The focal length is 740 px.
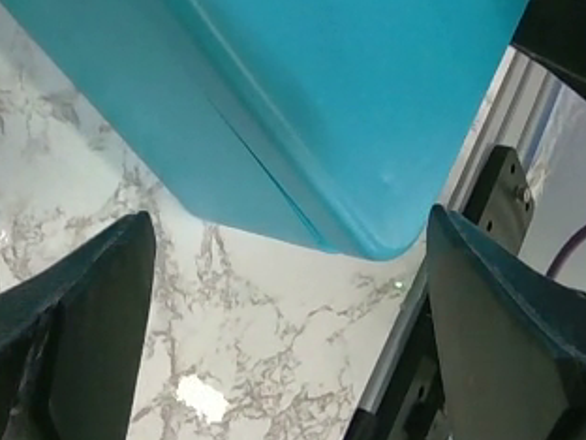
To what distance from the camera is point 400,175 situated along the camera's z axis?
0.198 meters

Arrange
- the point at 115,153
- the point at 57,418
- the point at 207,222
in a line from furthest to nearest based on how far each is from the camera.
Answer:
1. the point at 207,222
2. the point at 115,153
3. the point at 57,418

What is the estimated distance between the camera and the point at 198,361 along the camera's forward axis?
25.8 centimetres

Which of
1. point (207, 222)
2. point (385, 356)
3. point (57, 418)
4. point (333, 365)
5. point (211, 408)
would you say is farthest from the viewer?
point (385, 356)

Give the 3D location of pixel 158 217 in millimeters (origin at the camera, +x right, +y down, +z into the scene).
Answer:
(-42, -1, 230)

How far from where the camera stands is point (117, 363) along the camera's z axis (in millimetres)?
121

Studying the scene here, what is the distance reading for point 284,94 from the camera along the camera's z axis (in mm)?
158

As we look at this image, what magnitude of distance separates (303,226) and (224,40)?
6.5 centimetres

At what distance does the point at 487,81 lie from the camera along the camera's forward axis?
0.229 meters

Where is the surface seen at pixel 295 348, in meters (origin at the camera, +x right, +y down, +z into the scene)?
(0.001, 0.051, 0.303)

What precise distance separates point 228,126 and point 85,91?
0.165ft

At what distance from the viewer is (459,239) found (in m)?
0.124

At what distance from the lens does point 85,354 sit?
0.341 ft

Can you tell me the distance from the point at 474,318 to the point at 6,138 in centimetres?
12.7

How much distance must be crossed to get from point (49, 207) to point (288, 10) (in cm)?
8.8

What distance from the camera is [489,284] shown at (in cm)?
10.4

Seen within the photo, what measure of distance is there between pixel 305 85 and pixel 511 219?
307 mm

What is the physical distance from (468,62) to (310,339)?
141 mm

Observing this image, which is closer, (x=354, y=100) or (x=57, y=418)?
(x=57, y=418)

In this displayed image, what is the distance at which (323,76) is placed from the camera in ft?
0.546

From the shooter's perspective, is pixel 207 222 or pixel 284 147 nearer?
pixel 284 147

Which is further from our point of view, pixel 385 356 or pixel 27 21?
pixel 385 356

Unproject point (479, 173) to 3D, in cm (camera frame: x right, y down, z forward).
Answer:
(10.6, -2.6, 41.6)
